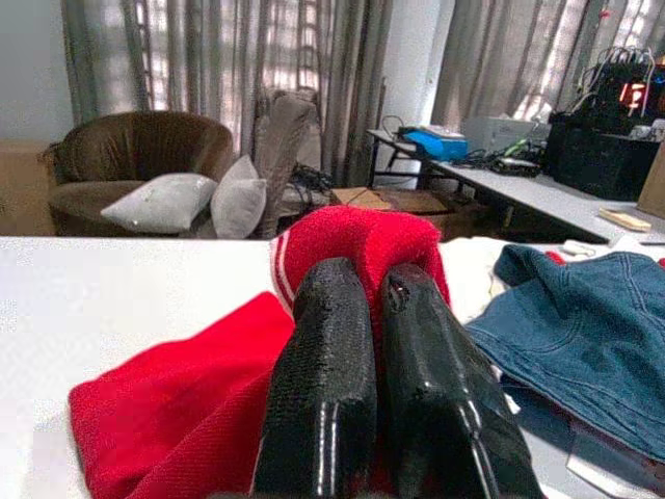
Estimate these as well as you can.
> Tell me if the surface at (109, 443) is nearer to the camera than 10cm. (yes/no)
No
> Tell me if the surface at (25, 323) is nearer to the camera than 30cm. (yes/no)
No
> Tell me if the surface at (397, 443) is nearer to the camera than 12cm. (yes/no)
Yes
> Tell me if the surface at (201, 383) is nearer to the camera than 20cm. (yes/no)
No
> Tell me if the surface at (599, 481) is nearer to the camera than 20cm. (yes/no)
No
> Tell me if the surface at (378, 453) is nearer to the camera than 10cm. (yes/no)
Yes
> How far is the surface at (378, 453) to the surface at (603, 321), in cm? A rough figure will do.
Approximately 42cm
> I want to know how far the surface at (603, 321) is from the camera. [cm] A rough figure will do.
Approximately 40cm
